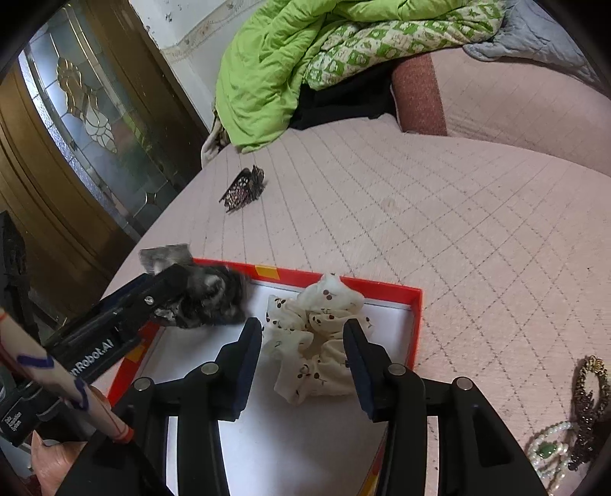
Question: If I tell someone to run a cable straight from the camera to one object, which needs less cable, the dark hair clip or the cream cherry-print scrunchie?
Answer: The cream cherry-print scrunchie

Question: With image rows numbered from the top starting at zero, is the row number of the cream cherry-print scrunchie larger than that of the dark hair clip?
Answer: Yes

